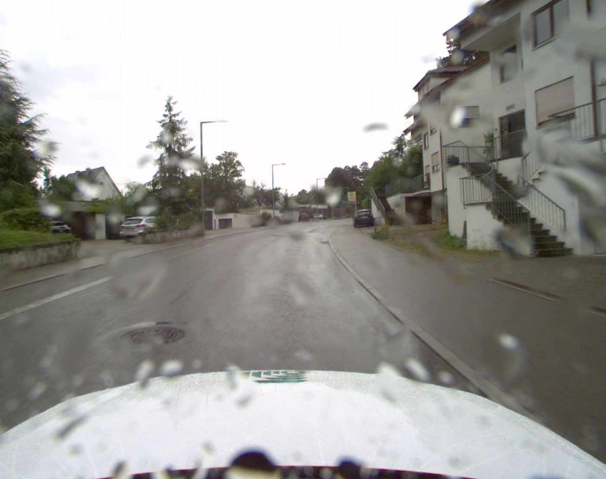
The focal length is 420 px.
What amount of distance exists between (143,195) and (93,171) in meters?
27.3

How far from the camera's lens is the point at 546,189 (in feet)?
45.5

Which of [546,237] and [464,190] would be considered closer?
[546,237]

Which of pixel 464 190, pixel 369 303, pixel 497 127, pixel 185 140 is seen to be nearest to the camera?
pixel 369 303

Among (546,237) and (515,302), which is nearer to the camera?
(515,302)

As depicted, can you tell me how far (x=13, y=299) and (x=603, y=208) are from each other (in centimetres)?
1498

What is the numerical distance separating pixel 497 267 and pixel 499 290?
301 cm

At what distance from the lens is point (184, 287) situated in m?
8.99

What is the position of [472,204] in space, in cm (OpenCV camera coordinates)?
(571, -120, 1481)

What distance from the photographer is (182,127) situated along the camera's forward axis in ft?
102

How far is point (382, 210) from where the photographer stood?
35.3m

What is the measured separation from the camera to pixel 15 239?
36.2 feet

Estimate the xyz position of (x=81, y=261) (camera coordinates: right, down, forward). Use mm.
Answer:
(-7565, 722, 13589)

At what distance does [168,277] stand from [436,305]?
653 centimetres

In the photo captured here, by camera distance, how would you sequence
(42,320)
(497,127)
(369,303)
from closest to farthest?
(42,320) < (369,303) < (497,127)

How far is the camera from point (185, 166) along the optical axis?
3185cm

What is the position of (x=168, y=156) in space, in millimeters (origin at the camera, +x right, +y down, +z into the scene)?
(-10265, -6196, 30342)

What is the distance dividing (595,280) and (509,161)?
9746mm

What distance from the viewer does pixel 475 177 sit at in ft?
55.2

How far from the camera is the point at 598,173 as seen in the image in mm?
12607

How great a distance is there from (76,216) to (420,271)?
2735cm

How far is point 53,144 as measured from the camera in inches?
834

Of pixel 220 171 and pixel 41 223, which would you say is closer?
pixel 41 223
